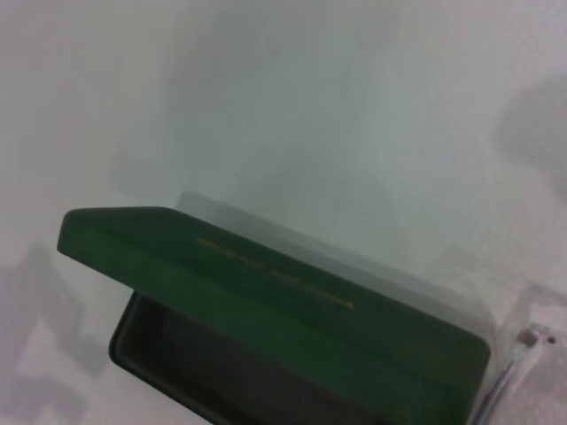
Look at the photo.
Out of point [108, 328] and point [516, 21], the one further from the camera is point [108, 328].
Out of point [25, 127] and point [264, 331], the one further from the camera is point [25, 127].
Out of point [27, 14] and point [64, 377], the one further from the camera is point [27, 14].
